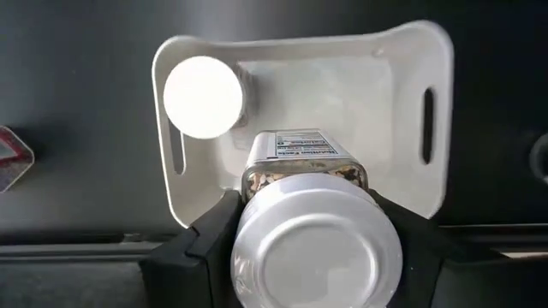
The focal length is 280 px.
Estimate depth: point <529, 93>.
0.255 m

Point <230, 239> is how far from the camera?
0.079 m

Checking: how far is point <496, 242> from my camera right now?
0.270 m

